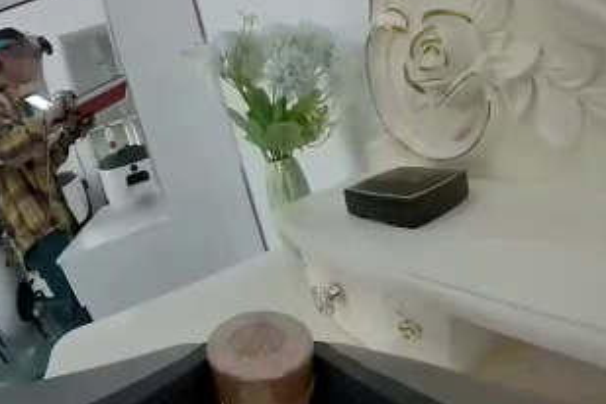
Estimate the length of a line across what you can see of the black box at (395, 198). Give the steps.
Actual size ≈ 8.4 cm
Edges: (344, 198), (467, 198)
Size in the image = 467 − 344 = 123 px
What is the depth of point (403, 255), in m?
0.153
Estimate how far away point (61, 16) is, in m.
2.457
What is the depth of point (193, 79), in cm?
82.6
